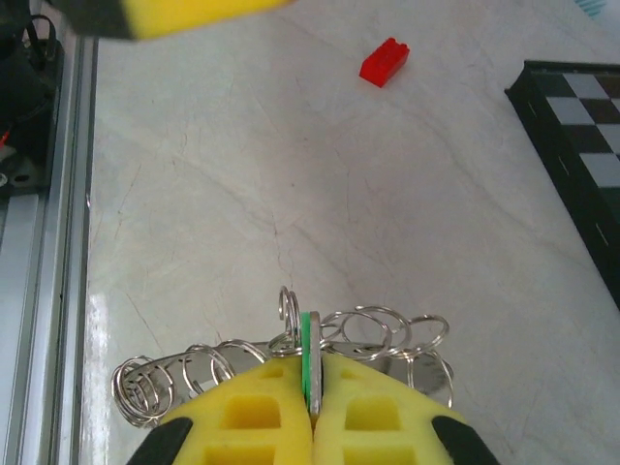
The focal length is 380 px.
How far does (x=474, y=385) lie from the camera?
283 mm

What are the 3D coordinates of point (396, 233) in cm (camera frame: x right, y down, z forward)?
(8.2, 0.0, 34.2)

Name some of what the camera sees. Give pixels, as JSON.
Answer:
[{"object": "keyring", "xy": [387, 334]}]

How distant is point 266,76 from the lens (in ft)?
1.401

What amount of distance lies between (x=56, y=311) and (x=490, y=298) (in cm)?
34.1

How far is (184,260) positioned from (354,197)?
161mm

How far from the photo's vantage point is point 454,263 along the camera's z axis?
1.094 feet

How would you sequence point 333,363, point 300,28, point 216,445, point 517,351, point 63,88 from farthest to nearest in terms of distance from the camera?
1. point 300,28
2. point 63,88
3. point 517,351
4. point 333,363
5. point 216,445

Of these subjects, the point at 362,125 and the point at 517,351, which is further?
the point at 362,125

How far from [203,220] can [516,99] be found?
0.385 m

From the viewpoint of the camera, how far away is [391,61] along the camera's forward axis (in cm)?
43.6

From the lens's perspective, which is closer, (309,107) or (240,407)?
(240,407)

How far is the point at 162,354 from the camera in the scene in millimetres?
267

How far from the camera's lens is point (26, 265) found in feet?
0.944

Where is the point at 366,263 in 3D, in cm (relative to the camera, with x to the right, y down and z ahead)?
(5.2, 2.6, 32.3)

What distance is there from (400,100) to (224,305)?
30.5 cm

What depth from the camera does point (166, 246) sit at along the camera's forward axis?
1.014 ft

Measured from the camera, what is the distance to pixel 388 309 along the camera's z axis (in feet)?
0.996
